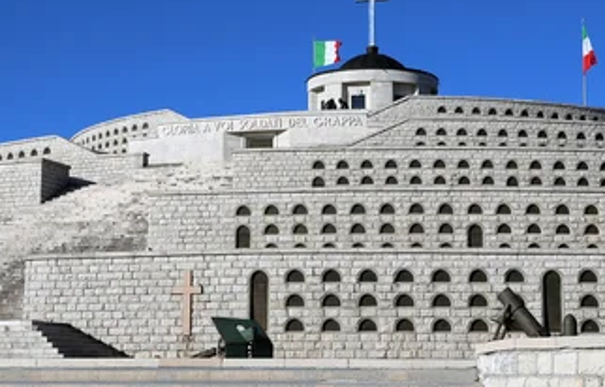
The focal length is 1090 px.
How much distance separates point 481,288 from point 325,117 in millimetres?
19877

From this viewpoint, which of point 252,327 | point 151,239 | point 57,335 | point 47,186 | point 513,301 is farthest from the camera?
point 47,186

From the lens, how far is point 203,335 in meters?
28.2

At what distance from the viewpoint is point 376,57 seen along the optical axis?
57848 millimetres

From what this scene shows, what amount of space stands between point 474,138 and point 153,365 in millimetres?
30683

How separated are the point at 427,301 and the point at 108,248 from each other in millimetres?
10774

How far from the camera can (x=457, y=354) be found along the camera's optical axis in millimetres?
28161

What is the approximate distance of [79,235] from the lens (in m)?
35.6

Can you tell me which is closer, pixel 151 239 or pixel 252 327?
pixel 252 327

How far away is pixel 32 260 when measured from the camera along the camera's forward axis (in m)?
29.2

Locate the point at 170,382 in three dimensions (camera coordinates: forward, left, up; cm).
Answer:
(1464, 179, -255)

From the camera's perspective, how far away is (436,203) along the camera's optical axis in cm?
3288

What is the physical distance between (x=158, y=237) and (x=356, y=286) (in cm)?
701

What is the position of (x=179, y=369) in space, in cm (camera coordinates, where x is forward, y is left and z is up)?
(1513, 172, -245)

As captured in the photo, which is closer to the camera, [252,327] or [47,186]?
[252,327]

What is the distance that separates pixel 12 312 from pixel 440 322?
37.8 feet

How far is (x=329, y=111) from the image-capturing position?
157 feet

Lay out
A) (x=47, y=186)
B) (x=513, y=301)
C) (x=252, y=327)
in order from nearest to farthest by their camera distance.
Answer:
(x=513, y=301) → (x=252, y=327) → (x=47, y=186)

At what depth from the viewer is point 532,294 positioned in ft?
94.0

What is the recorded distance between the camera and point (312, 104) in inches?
2248

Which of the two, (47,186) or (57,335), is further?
(47,186)

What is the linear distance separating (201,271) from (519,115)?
2263 cm

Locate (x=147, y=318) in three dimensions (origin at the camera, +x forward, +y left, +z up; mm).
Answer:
(28358, 4062, -3274)
